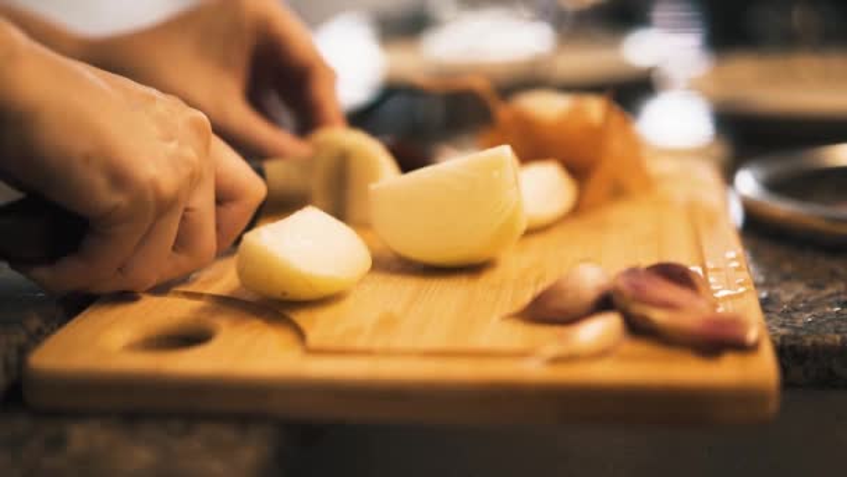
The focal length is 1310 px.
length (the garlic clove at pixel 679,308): 4.7 centimeters
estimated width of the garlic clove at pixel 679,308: 2.2 centimeters
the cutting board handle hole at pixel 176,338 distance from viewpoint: 42.6 centimeters
